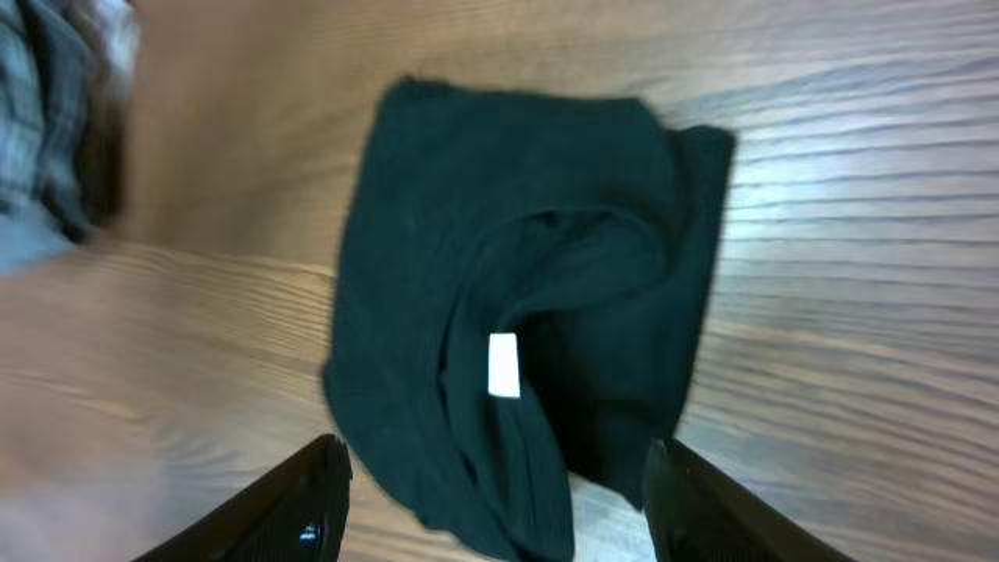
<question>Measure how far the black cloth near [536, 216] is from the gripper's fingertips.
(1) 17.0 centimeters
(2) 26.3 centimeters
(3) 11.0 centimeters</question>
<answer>1</answer>
